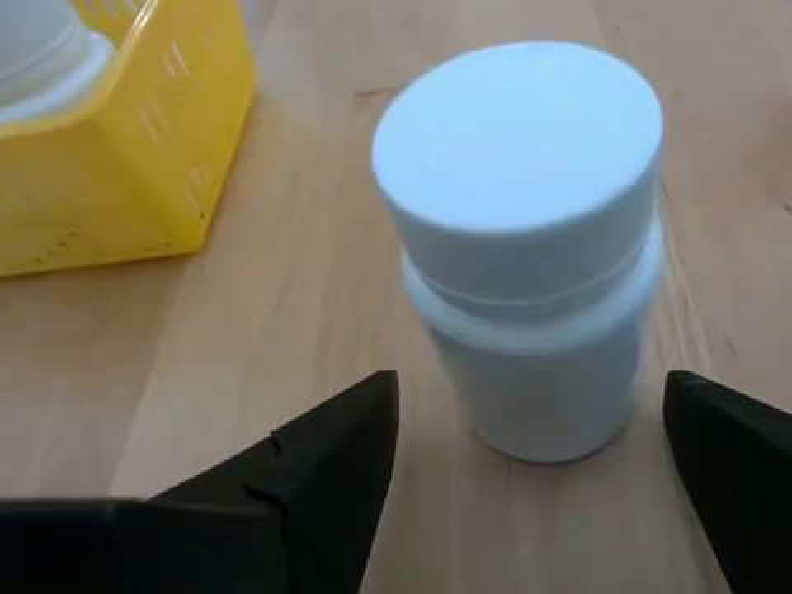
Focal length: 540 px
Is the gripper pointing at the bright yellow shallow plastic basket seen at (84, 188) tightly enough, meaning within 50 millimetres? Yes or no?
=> No
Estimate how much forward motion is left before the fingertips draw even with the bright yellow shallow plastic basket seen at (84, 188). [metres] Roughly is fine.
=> 0.04 metres
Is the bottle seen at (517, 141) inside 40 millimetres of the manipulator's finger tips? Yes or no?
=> No
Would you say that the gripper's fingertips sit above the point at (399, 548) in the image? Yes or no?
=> Yes
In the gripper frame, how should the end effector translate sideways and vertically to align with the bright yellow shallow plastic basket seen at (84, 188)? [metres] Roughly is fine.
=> Left 0.11 metres, then up 0.04 metres
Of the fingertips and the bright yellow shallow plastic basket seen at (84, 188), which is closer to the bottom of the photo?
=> The fingertips
